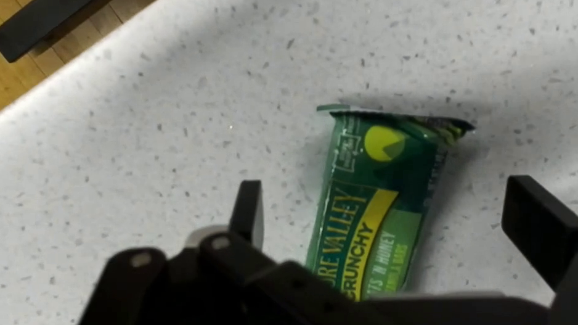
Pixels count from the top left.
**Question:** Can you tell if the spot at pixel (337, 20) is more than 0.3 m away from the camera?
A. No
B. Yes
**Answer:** A.

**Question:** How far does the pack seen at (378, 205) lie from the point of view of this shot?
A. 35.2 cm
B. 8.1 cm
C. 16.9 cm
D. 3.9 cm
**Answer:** C.

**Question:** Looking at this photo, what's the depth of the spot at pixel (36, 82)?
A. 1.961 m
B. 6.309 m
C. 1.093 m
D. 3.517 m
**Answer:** C.

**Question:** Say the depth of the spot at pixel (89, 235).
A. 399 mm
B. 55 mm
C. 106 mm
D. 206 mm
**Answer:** D.

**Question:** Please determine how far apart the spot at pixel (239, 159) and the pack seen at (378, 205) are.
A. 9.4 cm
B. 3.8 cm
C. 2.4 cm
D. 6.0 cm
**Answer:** D.

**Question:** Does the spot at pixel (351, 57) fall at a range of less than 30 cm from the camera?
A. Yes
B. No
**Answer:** A.

